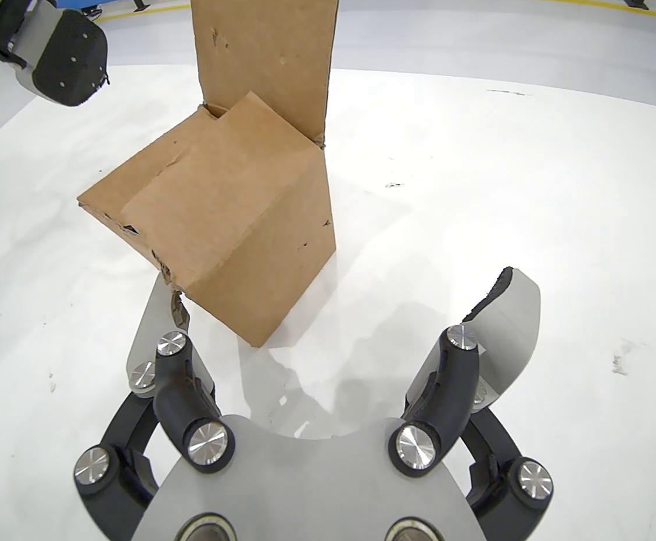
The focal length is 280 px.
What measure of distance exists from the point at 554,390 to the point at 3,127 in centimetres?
66.2

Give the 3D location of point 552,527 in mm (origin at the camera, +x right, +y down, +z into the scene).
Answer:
(95, 109, 113)

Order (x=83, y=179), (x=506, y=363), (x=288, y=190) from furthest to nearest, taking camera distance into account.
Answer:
(x=83, y=179)
(x=288, y=190)
(x=506, y=363)

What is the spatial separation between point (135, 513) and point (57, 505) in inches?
5.90

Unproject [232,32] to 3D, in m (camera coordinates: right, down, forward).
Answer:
(-0.040, -0.096, 0.104)

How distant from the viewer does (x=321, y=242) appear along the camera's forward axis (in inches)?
6.21

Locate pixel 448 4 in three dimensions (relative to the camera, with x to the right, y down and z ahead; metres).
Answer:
(0.792, -1.758, 1.671)

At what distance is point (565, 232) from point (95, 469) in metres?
0.241

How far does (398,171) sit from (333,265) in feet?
0.307

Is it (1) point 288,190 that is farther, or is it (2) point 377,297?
(2) point 377,297

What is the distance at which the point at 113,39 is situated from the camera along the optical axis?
78.17 inches

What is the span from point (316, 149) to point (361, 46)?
74.62 inches

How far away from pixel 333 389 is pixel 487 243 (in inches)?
5.06

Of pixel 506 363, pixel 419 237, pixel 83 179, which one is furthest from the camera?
pixel 83 179

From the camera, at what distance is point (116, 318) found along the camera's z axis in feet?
0.602

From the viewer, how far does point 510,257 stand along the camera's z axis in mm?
169

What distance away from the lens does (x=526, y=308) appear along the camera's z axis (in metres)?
0.080

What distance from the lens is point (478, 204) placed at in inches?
7.41

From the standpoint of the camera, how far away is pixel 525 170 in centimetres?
19.6

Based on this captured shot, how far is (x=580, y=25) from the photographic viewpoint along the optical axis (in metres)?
1.453

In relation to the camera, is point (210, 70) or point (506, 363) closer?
point (506, 363)

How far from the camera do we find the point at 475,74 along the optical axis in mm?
1295

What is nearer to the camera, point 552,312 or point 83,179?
point 552,312
